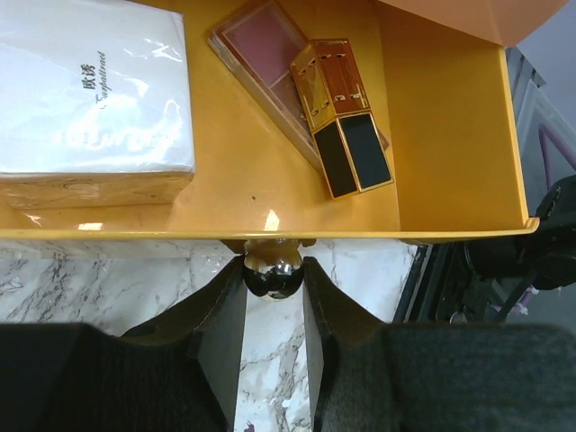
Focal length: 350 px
Q: Where along the depth axis is the yellow drawer at column 441, row 134, counting from the camera?
Options: 703 millimeters | 99 millimeters | 191 millimeters | 366 millimeters
A: 191 millimeters
Q: Estimate the camera's range to the pink blush palette at column 257, row 40.
Options: 176 millimeters | 259 millimeters | 381 millimeters | 560 millimeters
A: 176 millimeters
Q: Who's farther from the camera here, pixel column 159, row 131 or pixel column 453, row 360?
Options: pixel column 453, row 360 | pixel column 159, row 131
A: pixel column 159, row 131
Q: What's the depth of the white wrapped box at column 94, row 85 in this frame?
Options: 51 millimeters | 205 millimeters | 102 millimeters
A: 102 millimeters
Q: i need the depth for pixel column 311, row 206
Options: 267 millimeters | 189 millimeters
A: 189 millimeters
Q: Which one's further back, pixel column 72, row 114 or pixel column 371, row 166?
Options: pixel column 371, row 166 | pixel column 72, row 114
A: pixel column 371, row 166
Q: does pixel column 540, row 102 sit closer to the lens than pixel column 424, row 295 does
Options: No | Yes
A: No
Q: What is the Euclidean distance between the white wrapped box at column 94, row 85 and the yellow drawer at column 441, row 134?
Options: 39 millimeters | 165 millimeters | 340 millimeters | 80 millimeters
A: 165 millimeters
